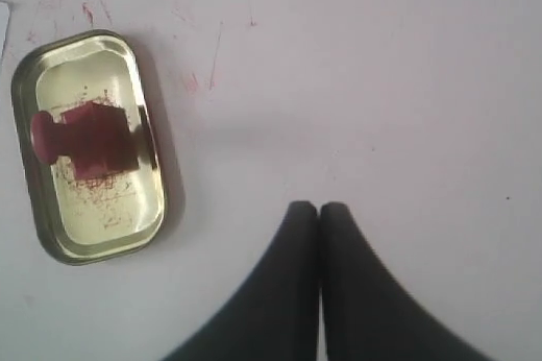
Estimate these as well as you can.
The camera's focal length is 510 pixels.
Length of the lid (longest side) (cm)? 13.4
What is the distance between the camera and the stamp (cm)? 28.7
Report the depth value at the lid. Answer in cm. 30.6
